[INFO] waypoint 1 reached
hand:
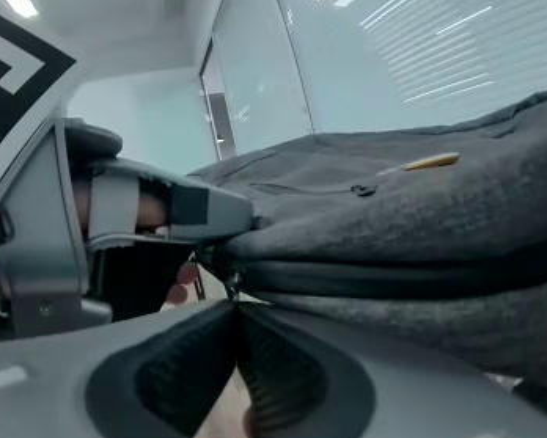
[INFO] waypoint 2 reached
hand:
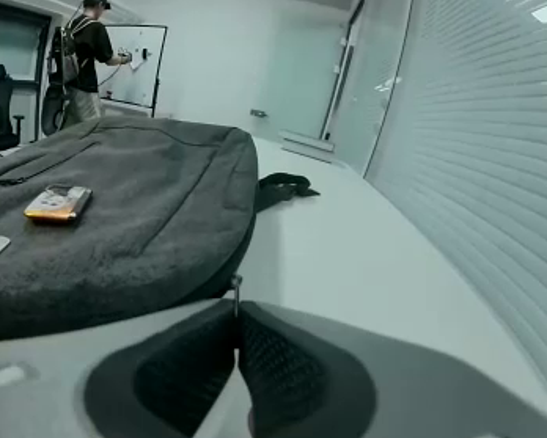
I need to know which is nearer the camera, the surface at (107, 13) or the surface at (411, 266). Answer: The surface at (411, 266)
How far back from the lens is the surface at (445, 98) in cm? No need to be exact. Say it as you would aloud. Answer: Forty-seven centimetres
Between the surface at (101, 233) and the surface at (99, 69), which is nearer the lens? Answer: The surface at (101, 233)
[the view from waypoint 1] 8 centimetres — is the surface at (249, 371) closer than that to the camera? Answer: No
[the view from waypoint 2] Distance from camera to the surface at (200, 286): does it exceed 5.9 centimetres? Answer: Yes
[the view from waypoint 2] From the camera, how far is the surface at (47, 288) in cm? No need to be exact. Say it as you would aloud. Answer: Eight centimetres
